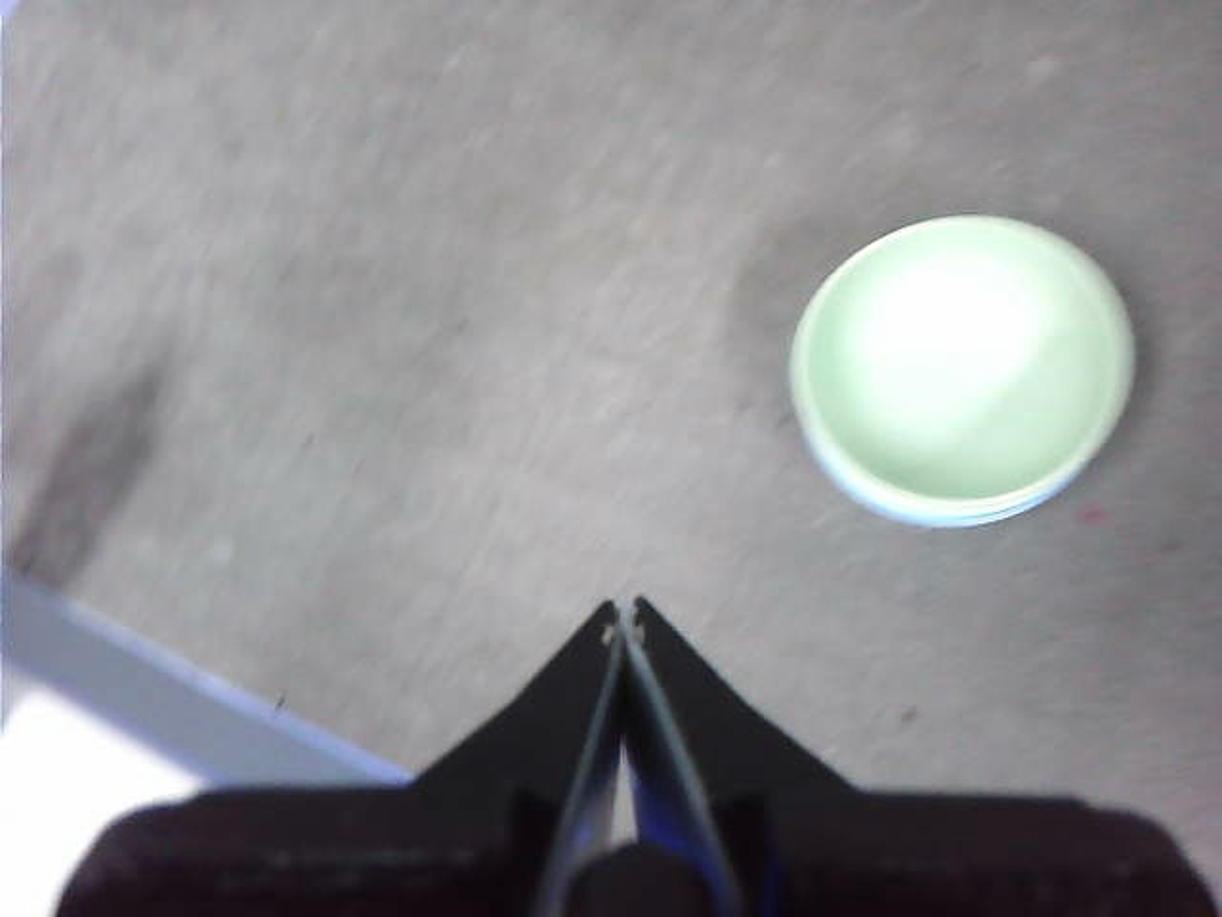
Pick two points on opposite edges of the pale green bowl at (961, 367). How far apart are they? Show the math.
Actual span: about 13.7 cm
Edge pixels: (895, 233), (1031, 505)
Span in the image = sqrt((1031 - 895)^2 + (505 - 233)^2) = 304 px
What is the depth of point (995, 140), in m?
0.497
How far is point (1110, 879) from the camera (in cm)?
5.4
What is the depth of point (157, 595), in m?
0.539
